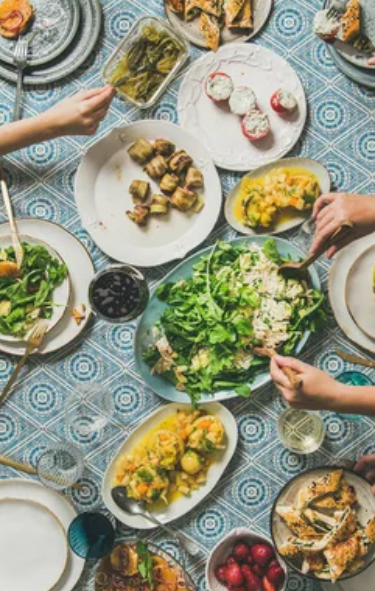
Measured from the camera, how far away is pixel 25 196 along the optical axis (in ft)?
7.38

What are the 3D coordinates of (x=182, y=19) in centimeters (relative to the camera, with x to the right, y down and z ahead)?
(-1, -77, 221)

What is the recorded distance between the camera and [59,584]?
220 centimetres

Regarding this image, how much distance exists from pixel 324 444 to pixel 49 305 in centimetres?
85

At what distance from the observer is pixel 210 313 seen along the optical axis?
2126 mm

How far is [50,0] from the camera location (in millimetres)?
2226

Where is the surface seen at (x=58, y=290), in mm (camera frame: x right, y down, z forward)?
(-355, -15, 2193)

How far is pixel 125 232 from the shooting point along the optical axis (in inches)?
87.6

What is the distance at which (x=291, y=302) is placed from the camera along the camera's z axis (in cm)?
211

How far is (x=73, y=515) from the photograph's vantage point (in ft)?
7.20

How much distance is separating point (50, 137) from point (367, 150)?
88cm

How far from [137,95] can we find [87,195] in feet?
1.00

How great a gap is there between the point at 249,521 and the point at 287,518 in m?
0.16

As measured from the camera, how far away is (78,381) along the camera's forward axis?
7.29ft

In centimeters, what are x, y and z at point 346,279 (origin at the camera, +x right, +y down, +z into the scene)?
(43, -4, 214)

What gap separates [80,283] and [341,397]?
0.78 meters

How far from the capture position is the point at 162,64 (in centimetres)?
217

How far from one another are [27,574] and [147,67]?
143 cm
